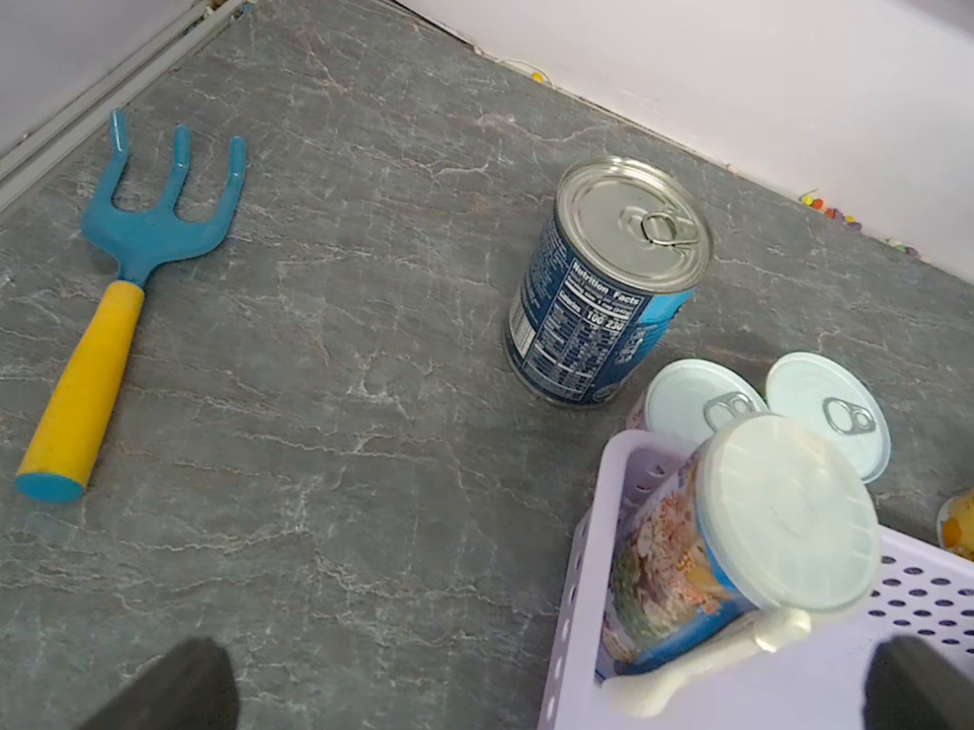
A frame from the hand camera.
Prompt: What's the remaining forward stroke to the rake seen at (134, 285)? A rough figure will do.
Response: about 10 inches

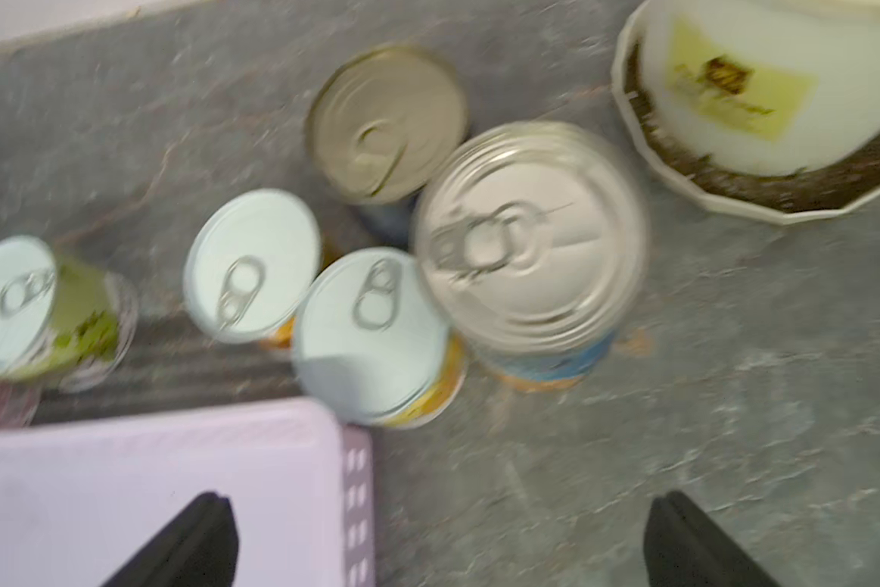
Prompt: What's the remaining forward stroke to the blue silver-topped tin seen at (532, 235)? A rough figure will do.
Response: about 4 inches

